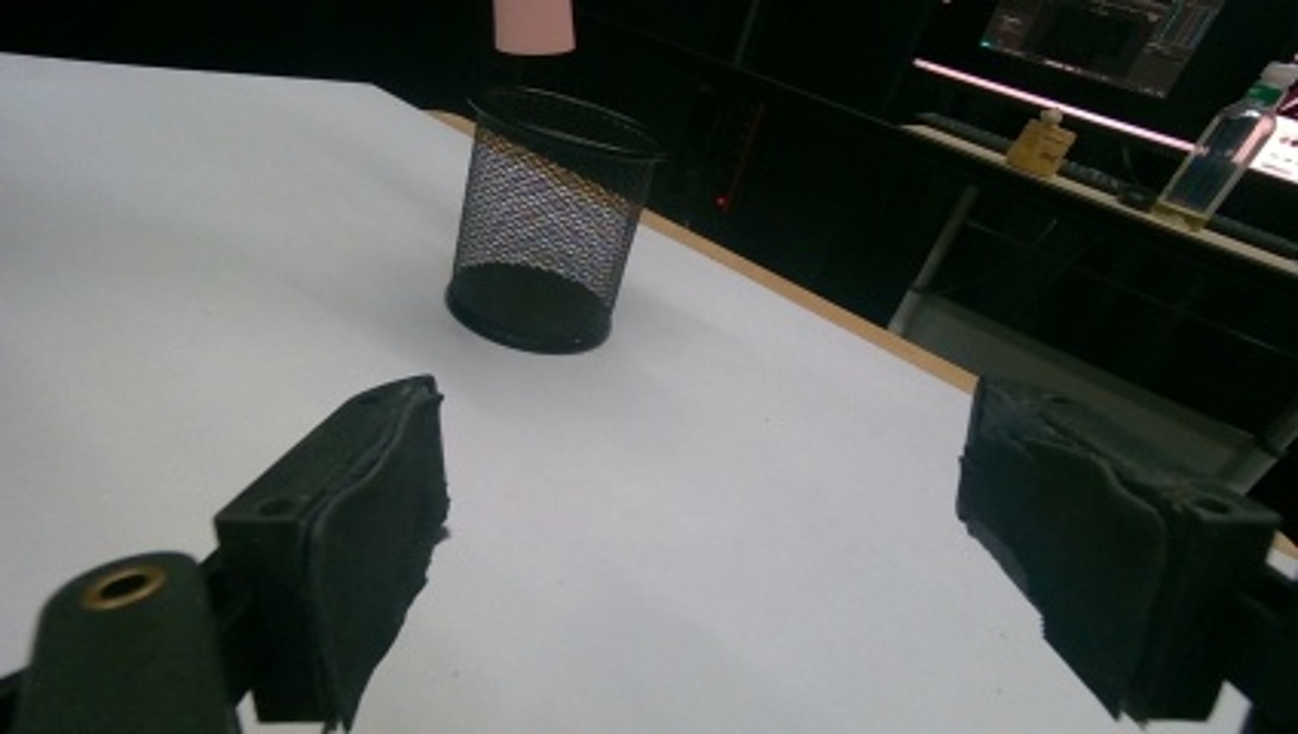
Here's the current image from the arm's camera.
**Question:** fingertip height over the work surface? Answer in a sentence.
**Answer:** The fingertips are 9.7 cm off the work surface.

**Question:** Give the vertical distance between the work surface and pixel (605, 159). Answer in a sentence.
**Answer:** Relative to the work surface, the height of pixel (605, 159) is 9.4 cm.

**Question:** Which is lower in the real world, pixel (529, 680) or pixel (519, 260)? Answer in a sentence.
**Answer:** Of pixel (529, 680) and pixel (519, 260), pixel (529, 680) is lower.

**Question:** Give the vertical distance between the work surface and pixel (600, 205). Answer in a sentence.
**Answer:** Relative to the work surface, the height of pixel (600, 205) is 7.4 cm.

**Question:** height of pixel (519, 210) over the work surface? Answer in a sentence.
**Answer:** Measured up from the work surface, pixel (519, 210) is at 6.3 cm.

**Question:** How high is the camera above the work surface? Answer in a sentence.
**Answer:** The camera is 15.2 cm above the work surface.

